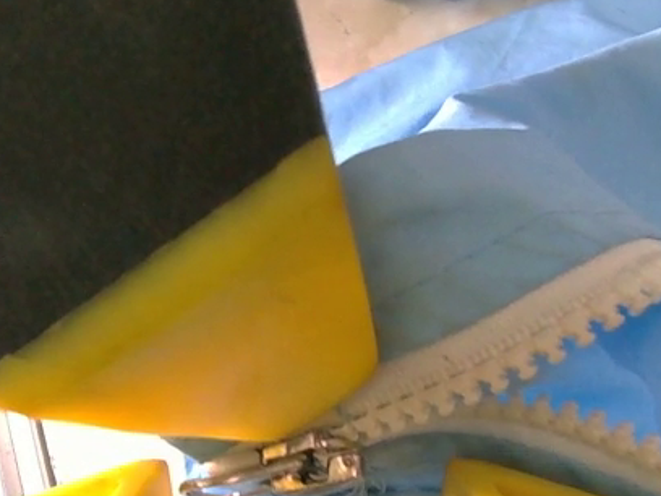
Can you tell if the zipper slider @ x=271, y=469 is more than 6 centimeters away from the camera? Yes
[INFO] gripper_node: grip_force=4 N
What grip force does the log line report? The log line reports a grip force of 4 N.
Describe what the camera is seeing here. A close-up shows blue fabric with a partly open, cream-coloured zipper and a shiny metal slider near the bottom. A large black and yellow gripper part covers much of the left side, and more yellow pieces show along the bottom edge.
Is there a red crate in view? No, there isn't one.
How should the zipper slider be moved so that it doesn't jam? Hold the fabric taut and pull the slider gently along the line of the teeth, keeping loose cloth out of the way.
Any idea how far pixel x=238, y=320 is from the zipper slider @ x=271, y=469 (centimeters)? 3.6 centimeters
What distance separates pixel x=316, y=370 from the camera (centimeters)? 6.7 centimeters
